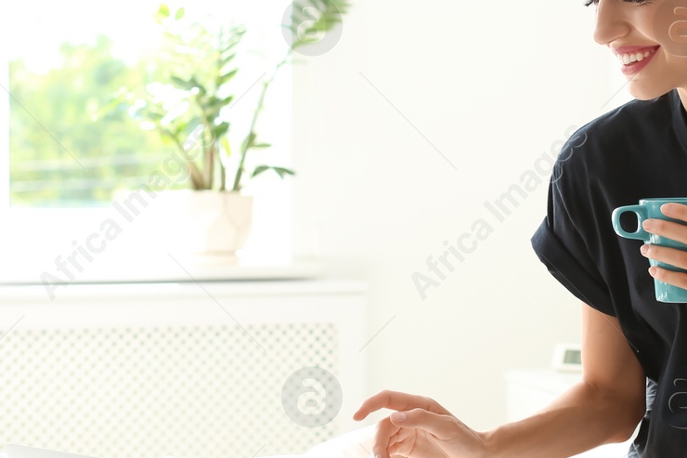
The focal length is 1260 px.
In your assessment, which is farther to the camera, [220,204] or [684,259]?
[220,204]

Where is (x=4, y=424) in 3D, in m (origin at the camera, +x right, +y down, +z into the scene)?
(-0.78, 0.45, 3.06)

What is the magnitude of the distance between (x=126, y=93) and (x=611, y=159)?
76.5 inches

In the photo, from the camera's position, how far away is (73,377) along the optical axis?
10.1 feet

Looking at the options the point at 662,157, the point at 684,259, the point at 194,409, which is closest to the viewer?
the point at 684,259

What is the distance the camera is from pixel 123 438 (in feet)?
10.2

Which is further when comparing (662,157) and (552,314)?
(552,314)

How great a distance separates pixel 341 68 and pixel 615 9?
80.2 inches

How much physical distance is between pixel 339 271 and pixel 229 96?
0.55 metres

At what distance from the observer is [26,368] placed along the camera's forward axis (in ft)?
10.0

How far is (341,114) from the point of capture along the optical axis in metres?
3.36

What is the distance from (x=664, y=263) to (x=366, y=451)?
2.54 ft

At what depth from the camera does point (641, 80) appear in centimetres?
135

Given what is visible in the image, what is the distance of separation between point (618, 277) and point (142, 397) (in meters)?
1.80

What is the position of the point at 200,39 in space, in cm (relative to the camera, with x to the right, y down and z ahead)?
(-36, -48, 325)

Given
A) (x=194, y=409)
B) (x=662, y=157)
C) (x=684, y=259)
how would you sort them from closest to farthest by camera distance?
1. (x=684, y=259)
2. (x=662, y=157)
3. (x=194, y=409)

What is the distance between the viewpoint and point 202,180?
10.6 ft

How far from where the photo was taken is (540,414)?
154 cm

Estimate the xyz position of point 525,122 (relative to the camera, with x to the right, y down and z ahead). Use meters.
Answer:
(0.51, -0.30, 3.50)

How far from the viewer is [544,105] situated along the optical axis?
11.5 ft

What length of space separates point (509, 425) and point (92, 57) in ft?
7.24

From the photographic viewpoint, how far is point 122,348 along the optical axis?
10.2ft

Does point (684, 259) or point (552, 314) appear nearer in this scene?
point (684, 259)
